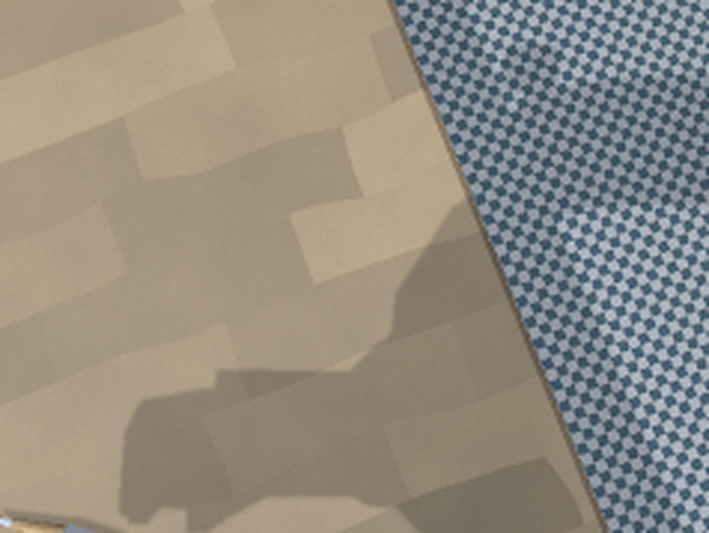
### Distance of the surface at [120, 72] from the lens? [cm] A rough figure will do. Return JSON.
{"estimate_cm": 23}

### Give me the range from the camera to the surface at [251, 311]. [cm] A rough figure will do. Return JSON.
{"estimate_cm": 23}

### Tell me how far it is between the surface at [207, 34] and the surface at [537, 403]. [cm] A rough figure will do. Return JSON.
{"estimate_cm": 12}

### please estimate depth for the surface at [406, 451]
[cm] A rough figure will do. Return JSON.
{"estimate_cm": 22}

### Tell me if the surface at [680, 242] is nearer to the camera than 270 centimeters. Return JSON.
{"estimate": true}

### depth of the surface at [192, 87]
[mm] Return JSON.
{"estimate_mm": 235}

